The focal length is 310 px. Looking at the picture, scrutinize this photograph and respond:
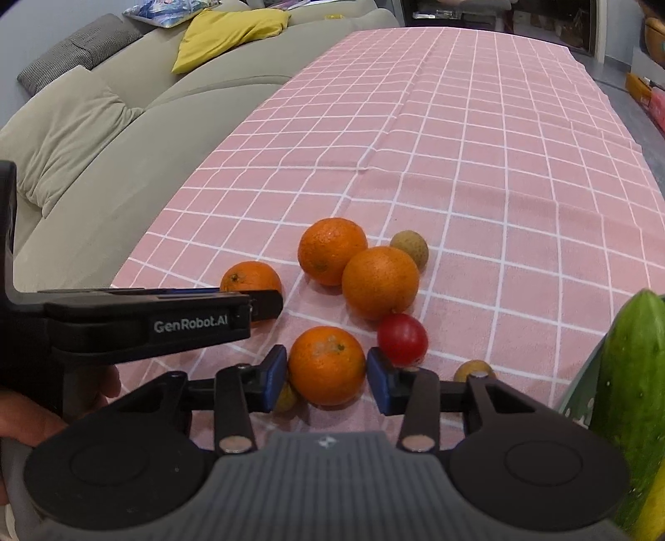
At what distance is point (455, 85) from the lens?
0.355m

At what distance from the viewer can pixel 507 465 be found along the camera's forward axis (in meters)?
0.043

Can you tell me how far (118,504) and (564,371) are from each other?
0.209 m

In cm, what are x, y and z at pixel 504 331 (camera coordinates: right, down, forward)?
(10.8, 3.1, 16.8)

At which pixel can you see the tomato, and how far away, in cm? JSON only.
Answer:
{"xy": [402, 338], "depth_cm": 16.3}

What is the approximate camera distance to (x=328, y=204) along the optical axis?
266mm

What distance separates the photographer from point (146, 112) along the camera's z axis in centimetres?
69.7

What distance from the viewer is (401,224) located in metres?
0.234

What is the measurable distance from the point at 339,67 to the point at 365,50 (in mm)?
115

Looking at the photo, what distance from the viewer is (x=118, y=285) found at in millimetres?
287

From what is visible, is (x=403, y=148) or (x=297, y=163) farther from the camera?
(x=297, y=163)

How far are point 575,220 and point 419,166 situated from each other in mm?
151

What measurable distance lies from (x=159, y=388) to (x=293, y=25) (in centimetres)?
149.7

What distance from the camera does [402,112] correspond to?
33.0 centimetres

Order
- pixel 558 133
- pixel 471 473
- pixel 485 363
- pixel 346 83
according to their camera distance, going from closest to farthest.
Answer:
pixel 471 473
pixel 485 363
pixel 558 133
pixel 346 83

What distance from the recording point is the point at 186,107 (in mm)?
589

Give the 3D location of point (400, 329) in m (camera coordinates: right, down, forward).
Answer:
(0.038, 0.026, 0.165)

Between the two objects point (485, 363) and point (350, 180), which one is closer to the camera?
point (485, 363)
